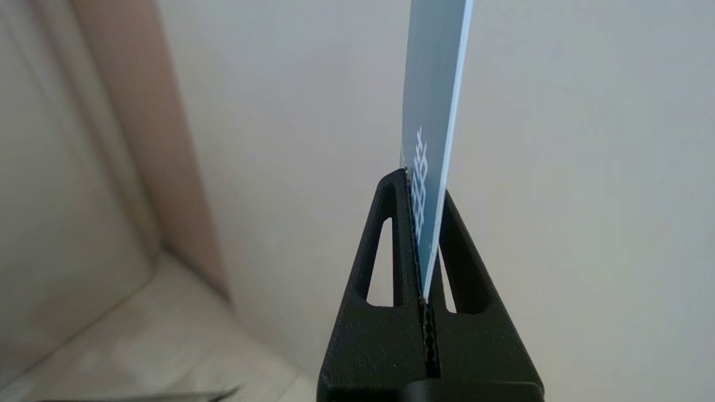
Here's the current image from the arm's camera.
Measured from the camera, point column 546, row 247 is 30.6cm away.
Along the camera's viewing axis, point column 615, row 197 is 25.3cm out.
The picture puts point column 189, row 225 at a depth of 85.6cm.
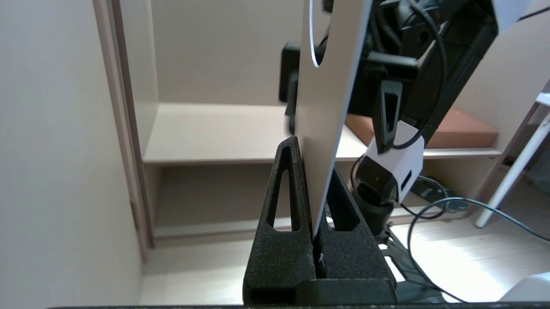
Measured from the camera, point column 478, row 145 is 128.8cm away.
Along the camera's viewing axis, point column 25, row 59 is 34.3cm out.
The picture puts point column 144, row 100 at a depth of 89.0cm.
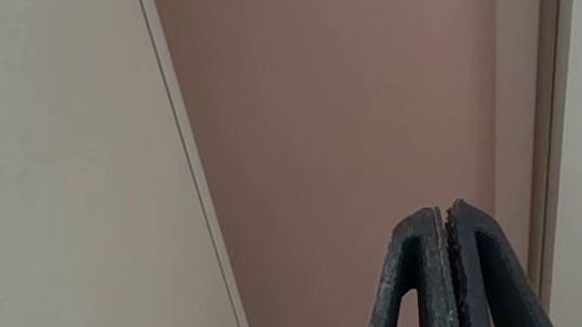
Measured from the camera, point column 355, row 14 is 57.6cm away.
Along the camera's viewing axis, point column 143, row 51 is 47.8cm out.
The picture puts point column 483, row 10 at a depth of 55.5cm.
